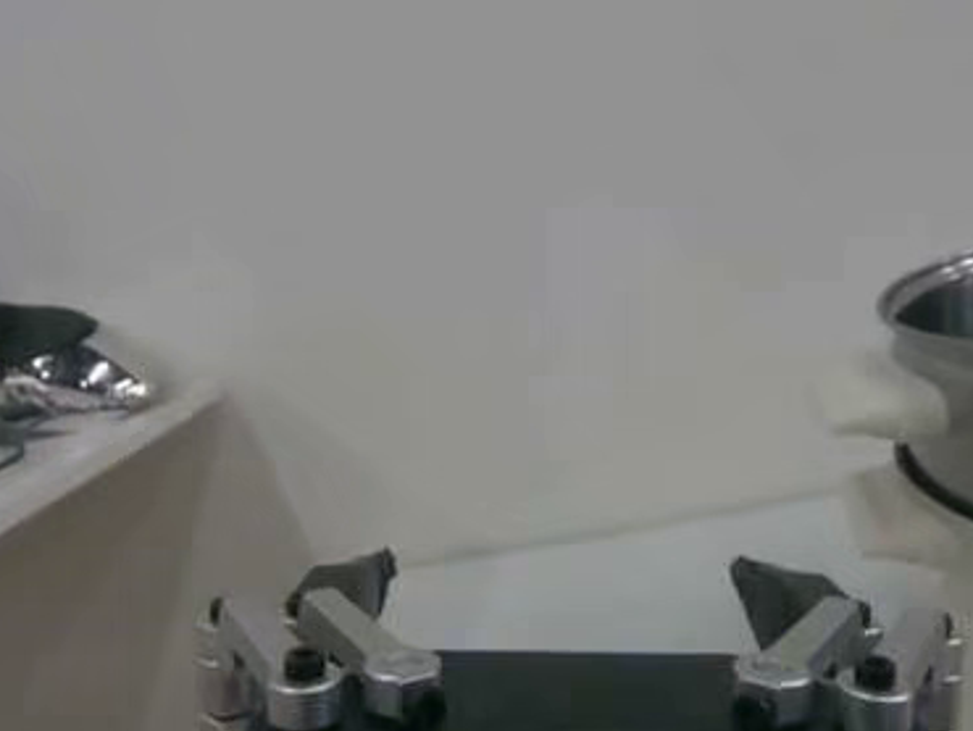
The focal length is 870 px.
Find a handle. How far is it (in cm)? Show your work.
Location: (877, 400)
Edge pixels: (813, 395), (942, 395)
Size in pixels = 942 - 813 = 129 px
Physical size ≈ 5.6 cm
Distance = focal length * physical size / size in pixels = 870 * 5.6 / 129 = 37.8 cm
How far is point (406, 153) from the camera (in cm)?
73.3
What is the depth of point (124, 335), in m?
0.79
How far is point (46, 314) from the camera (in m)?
0.73
